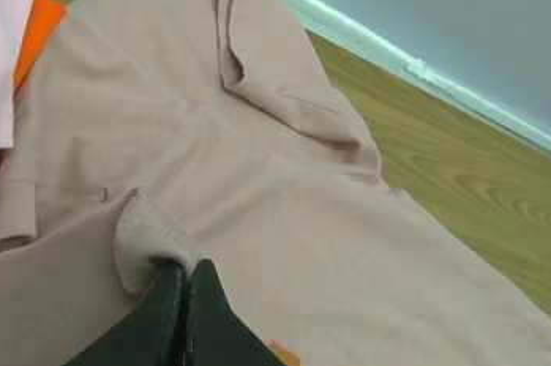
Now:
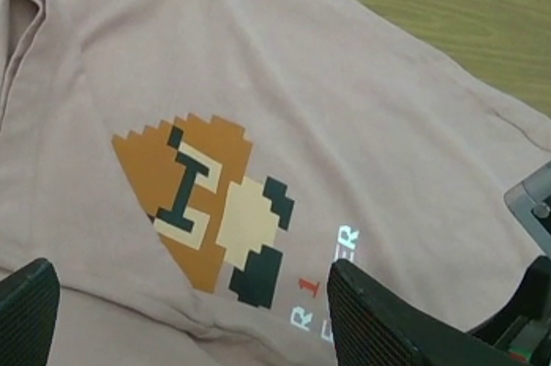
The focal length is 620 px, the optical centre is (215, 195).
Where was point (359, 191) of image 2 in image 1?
out of view
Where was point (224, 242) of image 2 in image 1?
out of view
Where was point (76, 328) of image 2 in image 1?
out of view
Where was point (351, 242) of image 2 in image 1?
out of view
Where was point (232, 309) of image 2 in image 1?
out of view
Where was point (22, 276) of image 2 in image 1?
on the gripper
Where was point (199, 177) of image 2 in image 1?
out of view
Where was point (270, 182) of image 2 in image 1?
out of view
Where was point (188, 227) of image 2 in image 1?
out of view
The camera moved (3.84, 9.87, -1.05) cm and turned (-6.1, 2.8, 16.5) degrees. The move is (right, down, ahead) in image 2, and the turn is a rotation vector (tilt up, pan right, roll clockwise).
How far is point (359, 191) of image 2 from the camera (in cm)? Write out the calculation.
Same point in image 1: out of view, so can't triangulate
Depth by eye ≈ 39.1 cm
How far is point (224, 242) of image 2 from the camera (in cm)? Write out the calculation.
Same point in image 1: out of view, so can't triangulate
Depth by eye ≈ 33.6 cm
